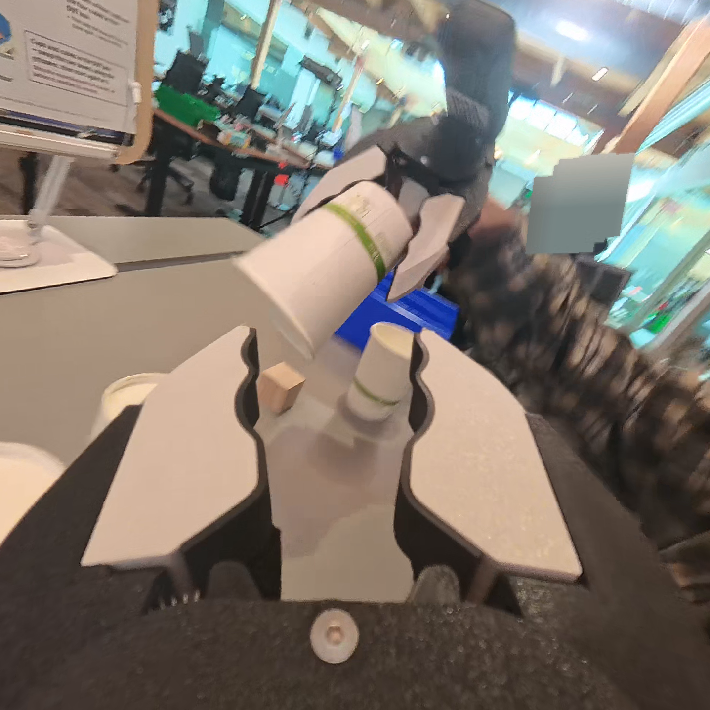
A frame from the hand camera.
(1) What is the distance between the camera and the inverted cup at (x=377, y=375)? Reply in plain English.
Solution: I'd say 50.3 centimetres.
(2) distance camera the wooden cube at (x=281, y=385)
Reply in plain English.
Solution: 44.3 centimetres, roughly.
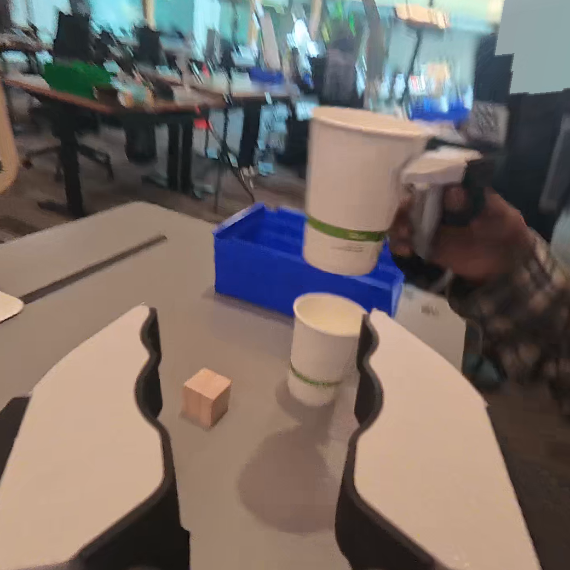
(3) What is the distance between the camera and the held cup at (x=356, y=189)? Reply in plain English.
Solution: I'd say 33.6 centimetres.
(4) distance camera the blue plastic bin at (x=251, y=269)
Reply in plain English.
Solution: 68.1 centimetres, roughly.
